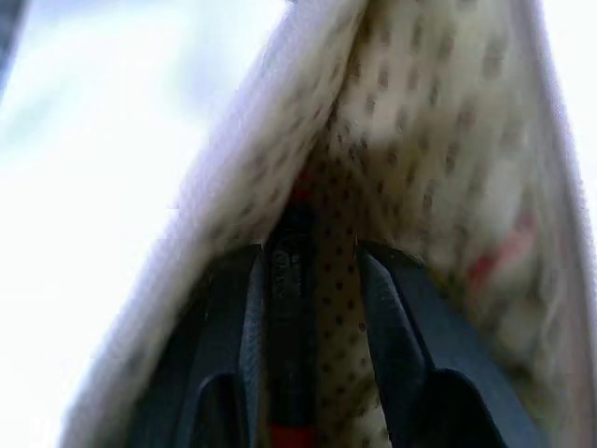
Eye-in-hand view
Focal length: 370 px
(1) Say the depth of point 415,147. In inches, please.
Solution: roughly 3.6 in
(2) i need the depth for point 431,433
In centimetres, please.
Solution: roughly 6.2 cm
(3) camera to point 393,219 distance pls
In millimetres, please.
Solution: roughly 95 mm
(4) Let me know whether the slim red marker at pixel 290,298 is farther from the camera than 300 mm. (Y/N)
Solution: N
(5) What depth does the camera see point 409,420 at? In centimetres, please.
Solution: roughly 6.4 cm
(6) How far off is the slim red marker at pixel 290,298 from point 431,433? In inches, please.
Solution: roughly 2.5 in
